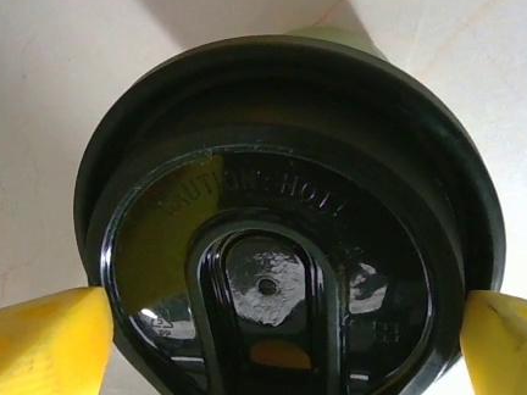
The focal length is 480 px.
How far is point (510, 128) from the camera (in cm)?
19.4
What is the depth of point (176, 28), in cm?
19.5
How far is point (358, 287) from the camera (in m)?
0.089
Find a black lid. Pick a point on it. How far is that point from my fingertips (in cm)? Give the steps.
Where the fingertips would meet: pixel (287, 312), depth ≈ 9.4 cm
Black lid: pixel (289, 220), depth ≈ 8.5 cm
Forward = object depth − fingertip depth = 8.5 − 9.4 = -0.9 cm
Right of the fingertips ≈ 0.0 cm
Down from the fingertips ≈ -2.0 cm
Distance = √(forward² + right² + down²) = √((-0.9)² + 0.0² + (-2.0)²) = 2.2 cm
